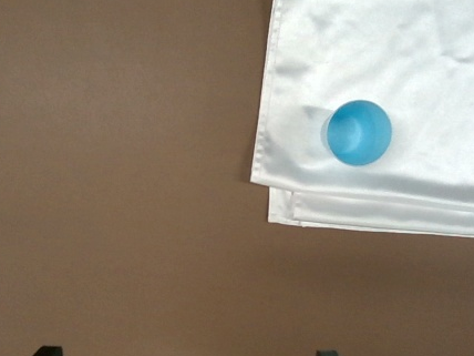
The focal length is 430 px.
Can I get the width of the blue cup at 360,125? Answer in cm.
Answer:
Looks like 7.4 centimeters.
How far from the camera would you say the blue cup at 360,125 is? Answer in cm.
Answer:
I'd estimate 50.0 centimeters.
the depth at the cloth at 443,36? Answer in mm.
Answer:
Around 547 millimeters.
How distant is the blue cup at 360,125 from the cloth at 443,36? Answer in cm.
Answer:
Roughly 18.2 centimeters.
